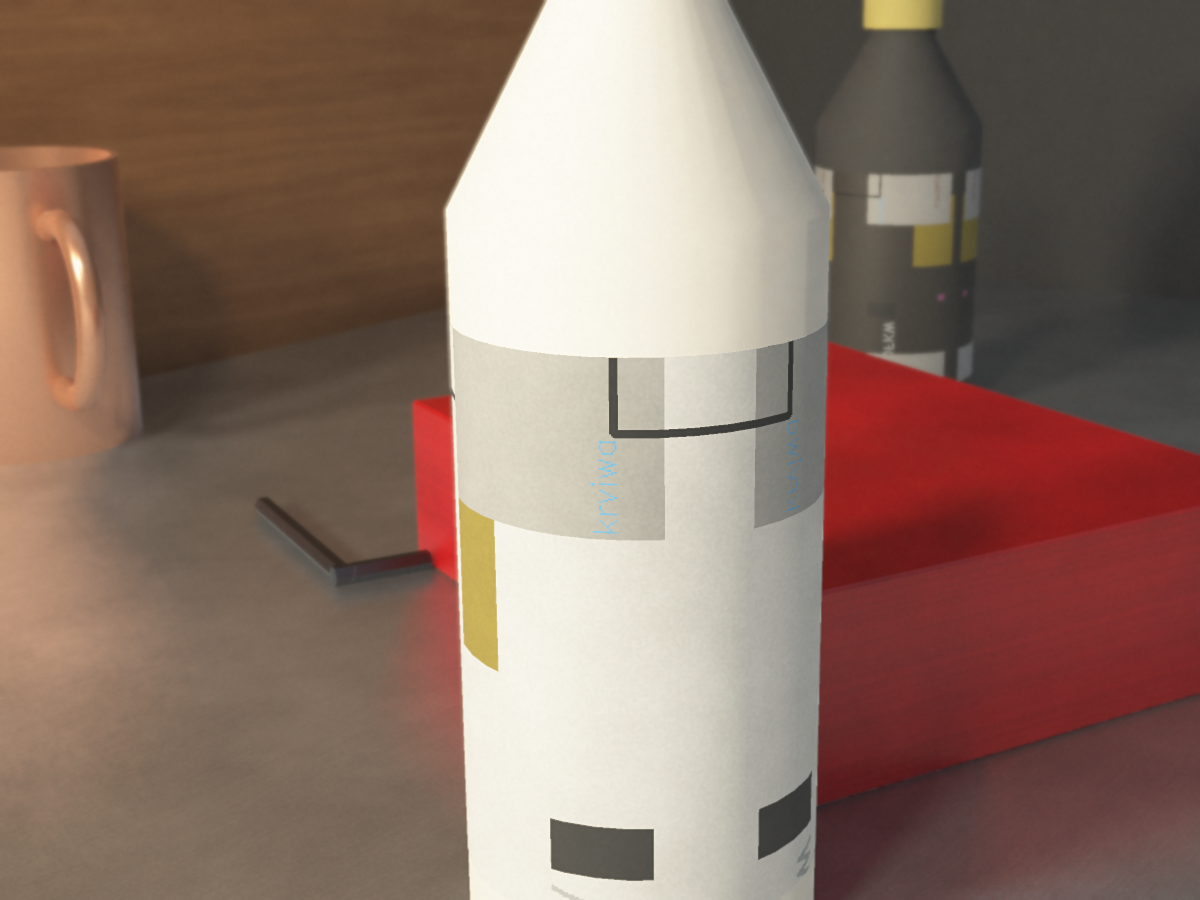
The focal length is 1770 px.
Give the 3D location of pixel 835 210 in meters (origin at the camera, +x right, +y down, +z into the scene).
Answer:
(0.092, -0.094, 0.690)

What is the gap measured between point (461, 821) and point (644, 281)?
155 mm

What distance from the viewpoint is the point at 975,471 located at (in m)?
0.46

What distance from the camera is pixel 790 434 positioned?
0.30 m

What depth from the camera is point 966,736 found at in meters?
0.41

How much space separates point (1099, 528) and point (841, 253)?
29.3 centimetres

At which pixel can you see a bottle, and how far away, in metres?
[902,196], 0.675 metres

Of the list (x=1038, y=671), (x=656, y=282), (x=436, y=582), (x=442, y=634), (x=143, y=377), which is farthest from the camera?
(x=143, y=377)

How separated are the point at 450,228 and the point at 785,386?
6.4 cm

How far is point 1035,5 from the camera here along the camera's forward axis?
0.95m

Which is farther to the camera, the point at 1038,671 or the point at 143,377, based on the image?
the point at 143,377

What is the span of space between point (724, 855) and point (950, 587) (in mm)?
107

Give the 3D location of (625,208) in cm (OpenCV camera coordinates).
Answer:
(0.4, -3.9, 28.2)

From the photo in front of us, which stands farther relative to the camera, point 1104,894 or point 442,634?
point 442,634

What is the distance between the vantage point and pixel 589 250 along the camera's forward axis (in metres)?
0.28

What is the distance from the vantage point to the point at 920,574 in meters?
0.39

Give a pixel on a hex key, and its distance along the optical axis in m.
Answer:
(335,563), 0.533 m

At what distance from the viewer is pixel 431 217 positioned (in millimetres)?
931

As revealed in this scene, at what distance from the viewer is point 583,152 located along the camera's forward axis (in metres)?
0.28
